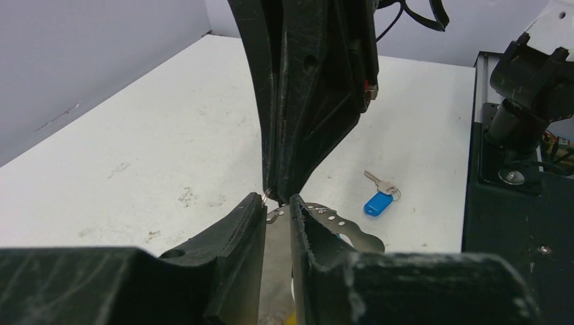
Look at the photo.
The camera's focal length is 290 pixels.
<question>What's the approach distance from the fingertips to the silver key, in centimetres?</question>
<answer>14.7</answer>
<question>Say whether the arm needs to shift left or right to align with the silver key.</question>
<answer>right</answer>
